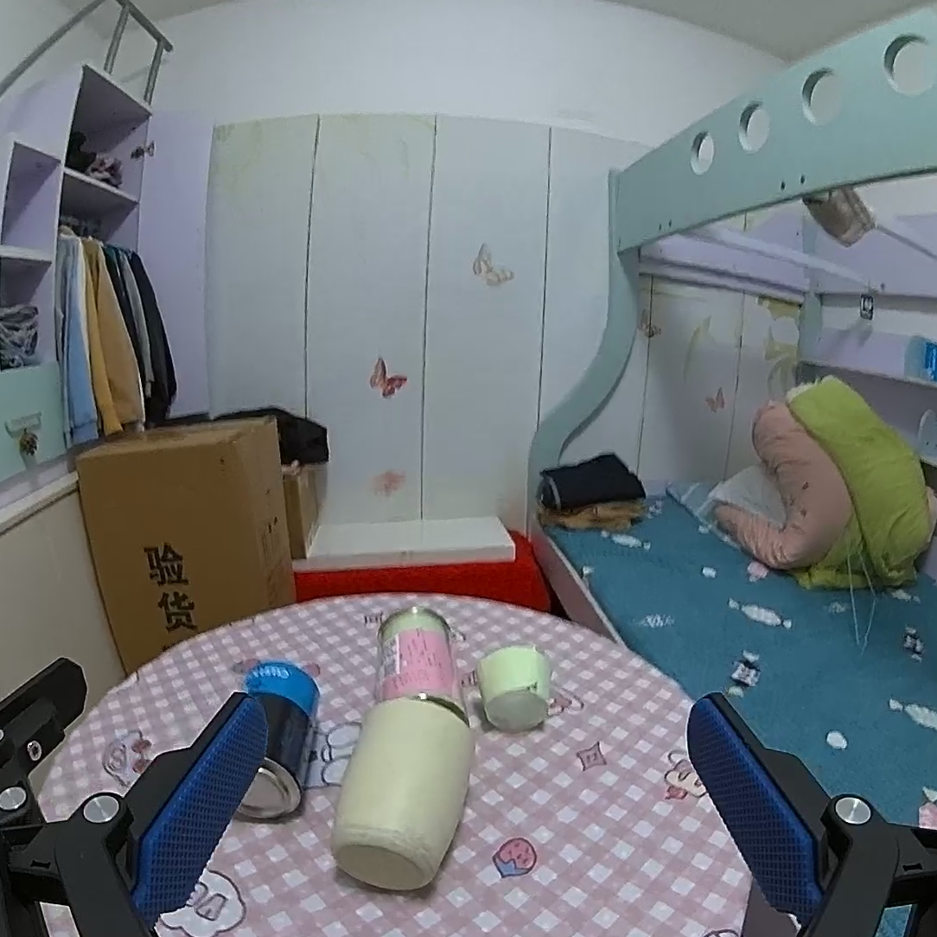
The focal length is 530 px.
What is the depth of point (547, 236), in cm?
158.8
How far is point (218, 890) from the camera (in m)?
0.253
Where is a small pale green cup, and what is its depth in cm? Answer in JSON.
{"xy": [516, 685], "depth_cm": 39.6}
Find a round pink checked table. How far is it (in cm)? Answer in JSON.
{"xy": [564, 926], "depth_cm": 24.7}
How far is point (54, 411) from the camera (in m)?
0.979
